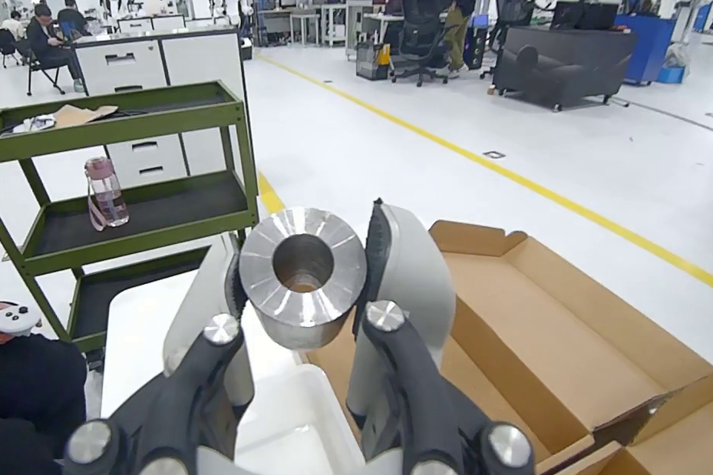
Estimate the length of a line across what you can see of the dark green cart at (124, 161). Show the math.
True size ~ 73.2 cm
Edge pixels: (8, 253), (223, 84)
Size in the image = sqrt((223 - 8)**2 + (253 - 84)**2) = 273 px
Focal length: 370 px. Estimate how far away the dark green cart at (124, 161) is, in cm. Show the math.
Depth = focal length * true size / size in the image = 370 * 73.2 / 273 = 99.2 cm
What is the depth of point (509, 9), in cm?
343.8
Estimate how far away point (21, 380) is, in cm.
59.5
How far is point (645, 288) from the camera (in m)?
1.303
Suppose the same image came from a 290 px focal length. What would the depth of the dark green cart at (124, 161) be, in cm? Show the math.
Depth = focal length * true size / size in the image = 290 * 73.2 / 273 = 77.8 cm
